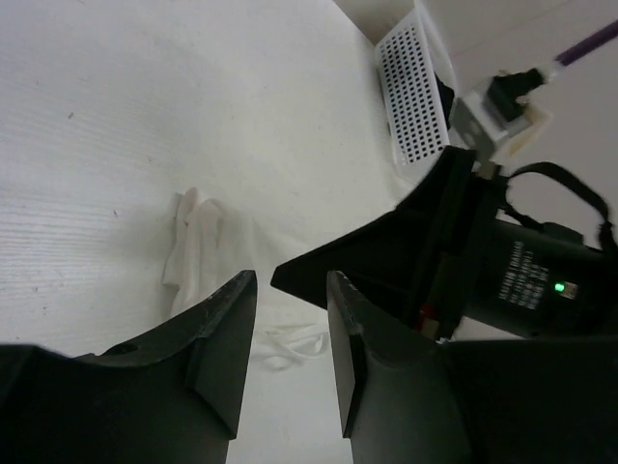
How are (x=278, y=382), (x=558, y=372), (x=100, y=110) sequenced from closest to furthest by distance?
(x=558, y=372) < (x=100, y=110) < (x=278, y=382)

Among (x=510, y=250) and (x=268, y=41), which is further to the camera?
(x=268, y=41)

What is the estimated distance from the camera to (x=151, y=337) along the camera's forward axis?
0.082 metres

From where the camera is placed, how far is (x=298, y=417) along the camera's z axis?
0.335 meters

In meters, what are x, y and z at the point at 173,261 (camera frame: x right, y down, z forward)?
(-0.091, 0.017, 0.265)

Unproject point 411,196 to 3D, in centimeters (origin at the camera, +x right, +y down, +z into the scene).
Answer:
(5.5, -2.0, 18.9)

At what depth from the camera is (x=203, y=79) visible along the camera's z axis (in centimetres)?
32.9

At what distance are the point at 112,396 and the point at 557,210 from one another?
84.5 cm

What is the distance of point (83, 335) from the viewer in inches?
8.19

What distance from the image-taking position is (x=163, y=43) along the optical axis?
11.85 inches

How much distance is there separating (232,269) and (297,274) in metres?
0.110

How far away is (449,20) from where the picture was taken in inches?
29.42

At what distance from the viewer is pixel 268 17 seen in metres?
0.440

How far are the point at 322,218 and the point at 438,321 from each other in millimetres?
272

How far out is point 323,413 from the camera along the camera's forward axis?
364mm

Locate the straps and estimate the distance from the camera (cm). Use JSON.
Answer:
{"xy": [291, 342], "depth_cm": 34.8}

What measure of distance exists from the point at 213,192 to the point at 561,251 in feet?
0.792

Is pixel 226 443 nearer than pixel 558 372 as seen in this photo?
No
